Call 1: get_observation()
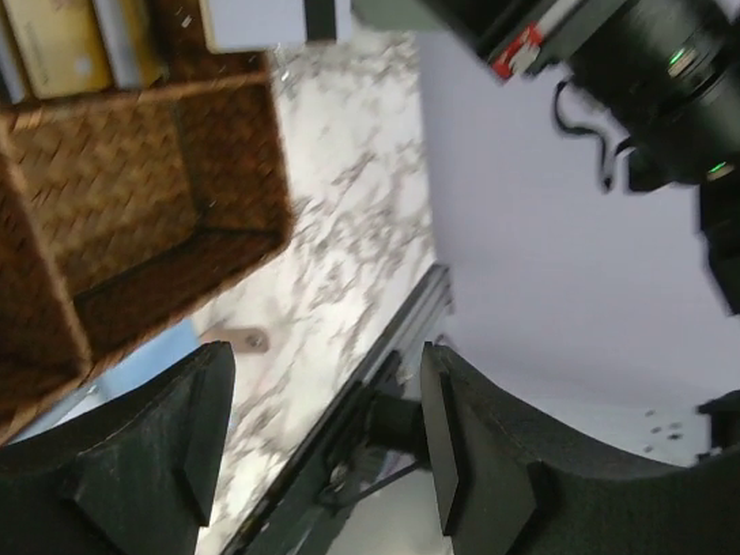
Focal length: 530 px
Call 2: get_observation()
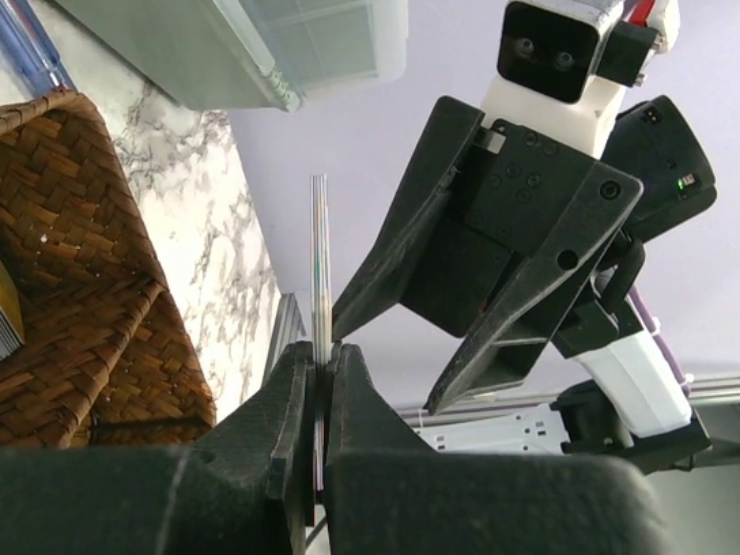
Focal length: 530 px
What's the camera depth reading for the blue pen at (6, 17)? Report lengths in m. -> 0.258 m
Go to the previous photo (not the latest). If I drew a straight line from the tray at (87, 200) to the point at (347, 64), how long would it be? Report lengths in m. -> 0.323 m
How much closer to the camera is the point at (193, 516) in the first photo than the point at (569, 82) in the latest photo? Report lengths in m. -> 0.121 m
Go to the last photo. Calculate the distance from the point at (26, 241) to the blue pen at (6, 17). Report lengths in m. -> 0.116 m
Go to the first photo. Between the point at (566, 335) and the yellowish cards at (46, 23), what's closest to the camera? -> The yellowish cards at (46, 23)
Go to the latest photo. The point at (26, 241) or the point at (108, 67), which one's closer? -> The point at (26, 241)
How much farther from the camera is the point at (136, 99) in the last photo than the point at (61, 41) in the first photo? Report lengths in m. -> 0.175 m
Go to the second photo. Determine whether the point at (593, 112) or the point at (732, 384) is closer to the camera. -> The point at (593, 112)
